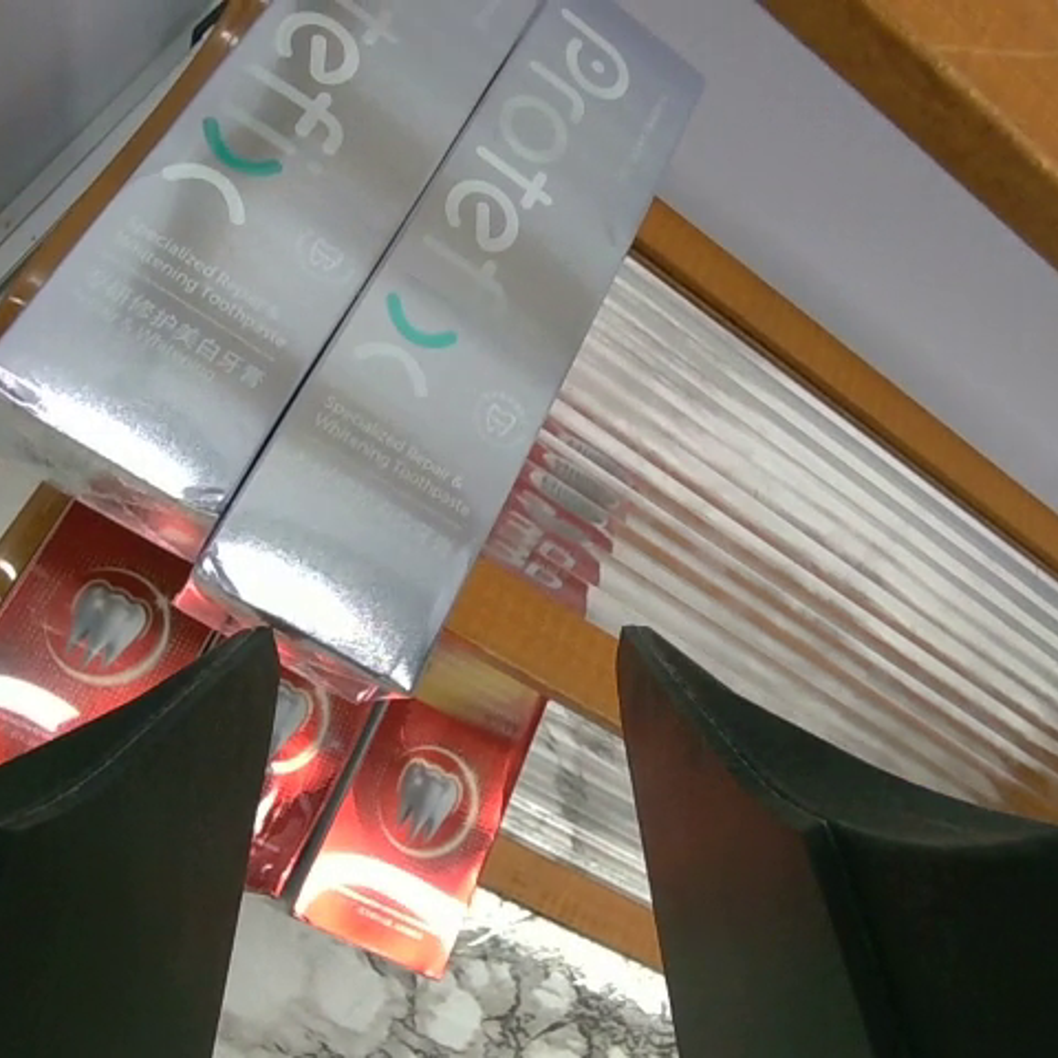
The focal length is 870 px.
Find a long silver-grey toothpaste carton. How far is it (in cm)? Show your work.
Location: (150, 369)
Edges: (151, 152), (360, 283)
Apparent size = √((360 − 151)² + (283 − 152)²) = 247 px
Real size ≈ 4.2 cm
Distance from the camera = focal length × real size / apparent size = 870 × 4.2 / 247 = 14.8 cm
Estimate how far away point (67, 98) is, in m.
0.334
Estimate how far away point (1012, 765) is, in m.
0.484
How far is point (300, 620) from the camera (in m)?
0.146
